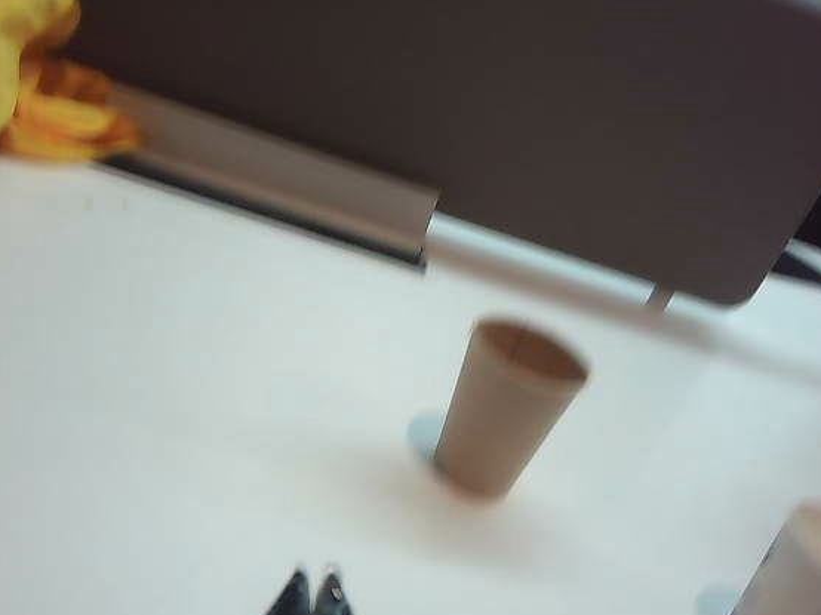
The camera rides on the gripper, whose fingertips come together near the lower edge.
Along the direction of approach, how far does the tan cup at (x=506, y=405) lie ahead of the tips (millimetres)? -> Close to 243 millimetres.
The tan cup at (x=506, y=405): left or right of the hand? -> Right, as far as I can tell.
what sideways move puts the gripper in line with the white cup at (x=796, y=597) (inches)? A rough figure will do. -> Best guess: 9 inches right.
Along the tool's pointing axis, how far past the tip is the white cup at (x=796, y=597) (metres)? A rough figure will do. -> 0.17 metres ahead.
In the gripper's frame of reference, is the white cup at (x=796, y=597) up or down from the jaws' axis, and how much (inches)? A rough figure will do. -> It's 8 inches down in the gripper's frame.
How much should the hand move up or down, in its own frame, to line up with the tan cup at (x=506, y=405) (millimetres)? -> The gripper should go 138 millimetres down.
